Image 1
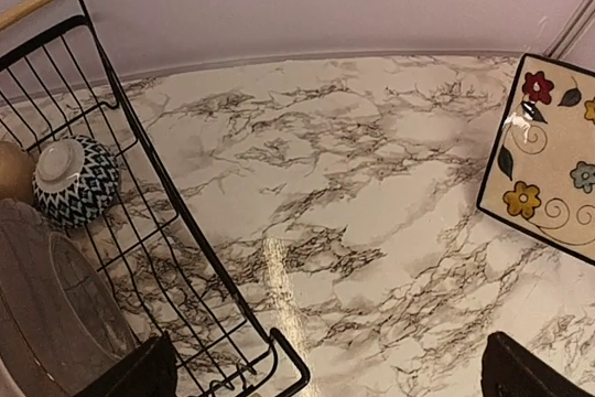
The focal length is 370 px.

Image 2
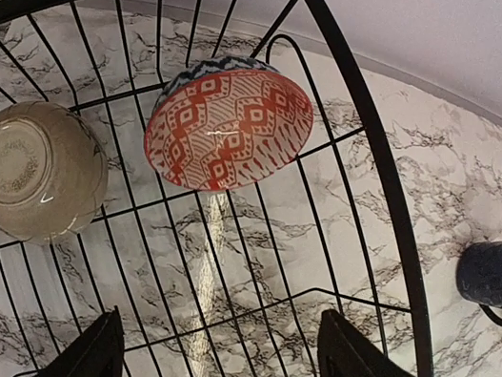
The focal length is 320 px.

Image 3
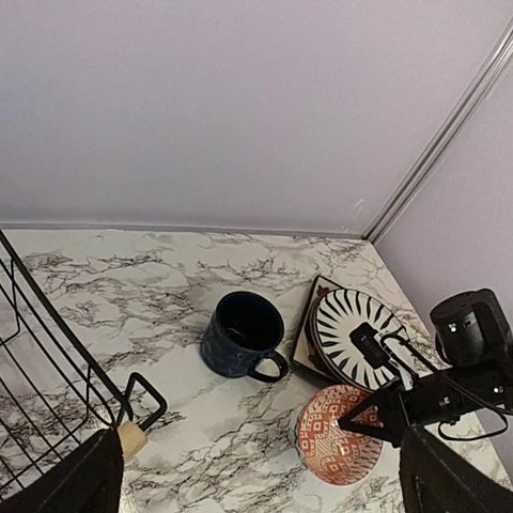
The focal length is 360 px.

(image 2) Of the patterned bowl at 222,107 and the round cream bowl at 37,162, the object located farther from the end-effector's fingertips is the round cream bowl.
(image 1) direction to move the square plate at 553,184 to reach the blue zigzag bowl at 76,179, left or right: left
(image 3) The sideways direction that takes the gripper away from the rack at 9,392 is right.
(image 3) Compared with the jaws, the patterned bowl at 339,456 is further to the right in the image.
